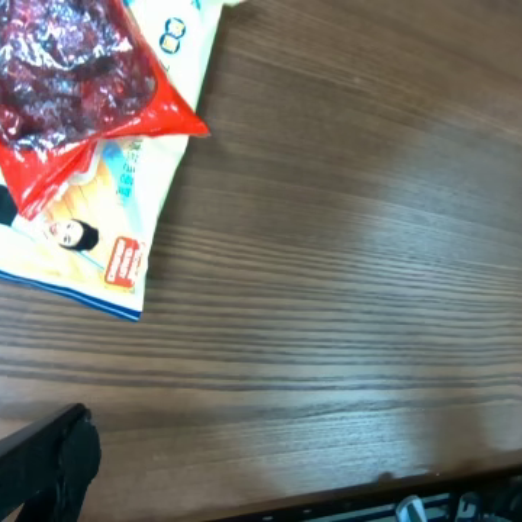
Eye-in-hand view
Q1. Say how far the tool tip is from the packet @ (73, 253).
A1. ~21.1 centimetres.

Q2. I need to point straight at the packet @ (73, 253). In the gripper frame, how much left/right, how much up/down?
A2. Left by 13.7 centimetres; down by 3.4 centimetres.

